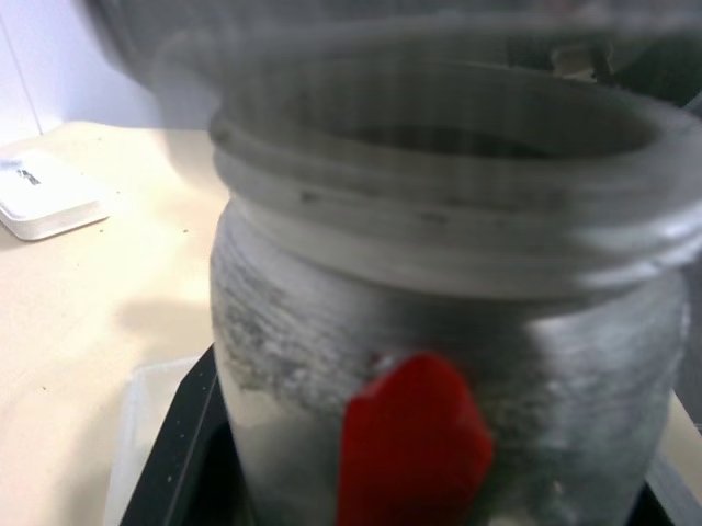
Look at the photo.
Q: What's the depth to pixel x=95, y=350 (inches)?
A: I'd estimate 9.3 in.
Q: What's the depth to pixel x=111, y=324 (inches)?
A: I'd estimate 9.9 in.
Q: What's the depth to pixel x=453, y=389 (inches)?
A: I'd estimate 2.5 in.
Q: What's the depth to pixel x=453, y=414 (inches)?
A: I'd estimate 2.3 in.
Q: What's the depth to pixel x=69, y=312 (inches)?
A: I'd estimate 10.2 in.
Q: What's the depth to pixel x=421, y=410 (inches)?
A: I'd estimate 2.4 in.
